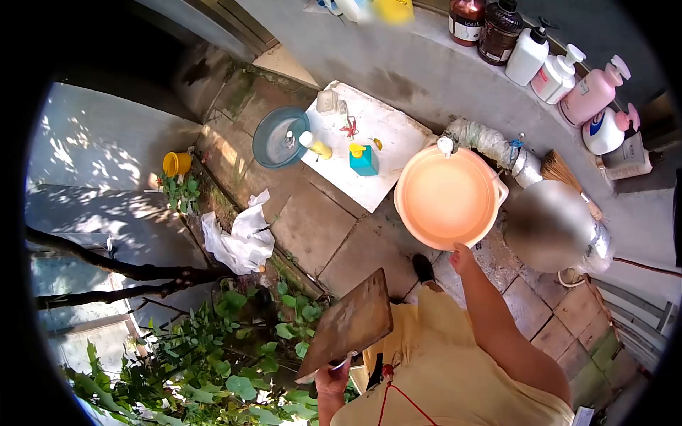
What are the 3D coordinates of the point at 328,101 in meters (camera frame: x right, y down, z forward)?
(-0.149, -0.575, 0.965)

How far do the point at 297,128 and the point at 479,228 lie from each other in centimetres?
95.6

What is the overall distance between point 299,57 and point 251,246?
1.268m

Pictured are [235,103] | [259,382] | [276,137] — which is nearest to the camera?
[259,382]

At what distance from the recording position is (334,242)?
1.398 m

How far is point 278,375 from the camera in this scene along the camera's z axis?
1.326m

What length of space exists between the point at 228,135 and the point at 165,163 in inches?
31.98

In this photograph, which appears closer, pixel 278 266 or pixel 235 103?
pixel 278 266

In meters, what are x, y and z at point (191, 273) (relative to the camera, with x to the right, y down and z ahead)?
(-1.157, 0.381, 1.147)

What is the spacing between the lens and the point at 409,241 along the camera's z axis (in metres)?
1.272

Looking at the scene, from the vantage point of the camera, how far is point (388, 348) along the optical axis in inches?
20.87

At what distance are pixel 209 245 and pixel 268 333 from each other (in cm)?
94.6

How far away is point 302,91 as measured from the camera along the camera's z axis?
1451 mm

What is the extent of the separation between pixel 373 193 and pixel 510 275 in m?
1.022

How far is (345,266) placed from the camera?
137.7 cm

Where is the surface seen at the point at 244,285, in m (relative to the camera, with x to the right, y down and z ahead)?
(-0.959, 0.561, 1.590)

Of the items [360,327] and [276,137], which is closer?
[360,327]

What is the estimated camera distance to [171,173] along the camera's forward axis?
1591mm

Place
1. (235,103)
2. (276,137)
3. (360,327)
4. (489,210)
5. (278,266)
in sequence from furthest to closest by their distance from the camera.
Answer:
(235,103) → (278,266) → (276,137) → (489,210) → (360,327)

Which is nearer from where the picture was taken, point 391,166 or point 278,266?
point 391,166

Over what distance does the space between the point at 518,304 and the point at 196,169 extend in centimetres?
304.4

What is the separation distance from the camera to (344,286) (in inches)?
54.27

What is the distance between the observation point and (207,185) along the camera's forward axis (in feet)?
5.537
